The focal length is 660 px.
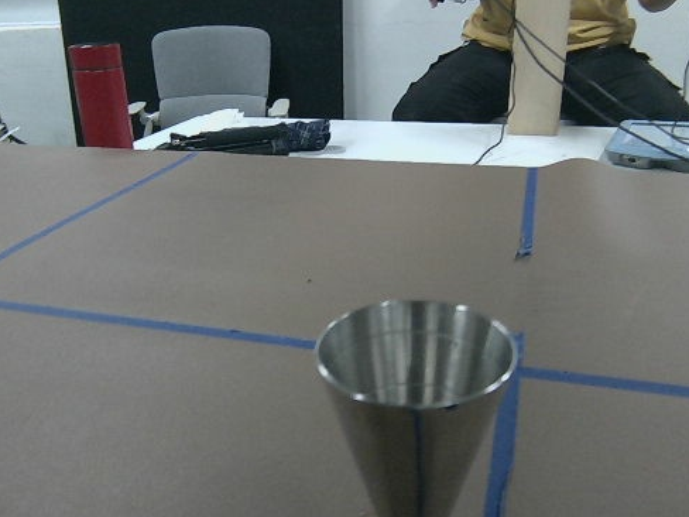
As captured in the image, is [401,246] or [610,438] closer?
[610,438]

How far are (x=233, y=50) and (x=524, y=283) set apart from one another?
1.852m

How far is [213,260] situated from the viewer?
56.3cm

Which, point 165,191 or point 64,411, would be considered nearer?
point 64,411

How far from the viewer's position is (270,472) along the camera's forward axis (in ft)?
1.012

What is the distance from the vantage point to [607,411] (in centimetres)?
34.9

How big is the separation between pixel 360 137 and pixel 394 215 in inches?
23.09

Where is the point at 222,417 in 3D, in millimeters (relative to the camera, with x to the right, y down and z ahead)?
(-66, 85, 351)

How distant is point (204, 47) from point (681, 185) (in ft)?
5.785

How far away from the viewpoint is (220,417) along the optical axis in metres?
0.351

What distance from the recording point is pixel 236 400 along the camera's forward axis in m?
0.365

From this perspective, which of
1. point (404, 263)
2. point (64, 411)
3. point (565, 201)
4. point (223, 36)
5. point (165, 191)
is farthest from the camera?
point (223, 36)

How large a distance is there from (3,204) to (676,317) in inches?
26.70

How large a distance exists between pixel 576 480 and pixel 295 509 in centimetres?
12.7

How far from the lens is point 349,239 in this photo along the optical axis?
609 mm

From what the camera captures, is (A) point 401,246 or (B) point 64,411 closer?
(B) point 64,411

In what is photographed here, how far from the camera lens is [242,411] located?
0.355 metres

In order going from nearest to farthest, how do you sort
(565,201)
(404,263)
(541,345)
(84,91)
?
1. (541,345)
2. (404,263)
3. (565,201)
4. (84,91)

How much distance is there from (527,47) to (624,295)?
2.528 ft

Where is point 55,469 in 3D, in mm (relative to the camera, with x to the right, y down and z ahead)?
(-139, 101, 312)

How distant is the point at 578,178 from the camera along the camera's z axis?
2.515ft

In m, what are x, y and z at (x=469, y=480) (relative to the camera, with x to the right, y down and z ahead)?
(0.057, 0.101, 0.299)

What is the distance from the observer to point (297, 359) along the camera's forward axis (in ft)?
1.331
